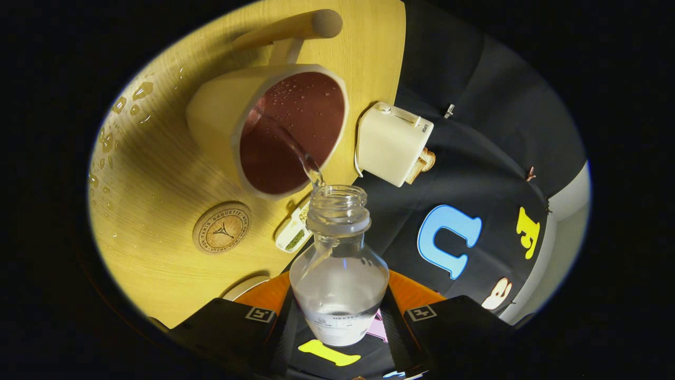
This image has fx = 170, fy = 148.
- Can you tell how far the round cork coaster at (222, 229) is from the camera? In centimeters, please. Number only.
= 17.9
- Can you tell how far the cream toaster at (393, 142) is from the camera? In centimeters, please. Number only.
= 35.0
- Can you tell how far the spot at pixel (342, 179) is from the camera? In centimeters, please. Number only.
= 52.6
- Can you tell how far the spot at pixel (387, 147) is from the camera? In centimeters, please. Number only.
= 37.2
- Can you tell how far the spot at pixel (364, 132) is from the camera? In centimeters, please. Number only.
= 37.2
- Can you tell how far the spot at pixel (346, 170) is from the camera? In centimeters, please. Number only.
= 51.5
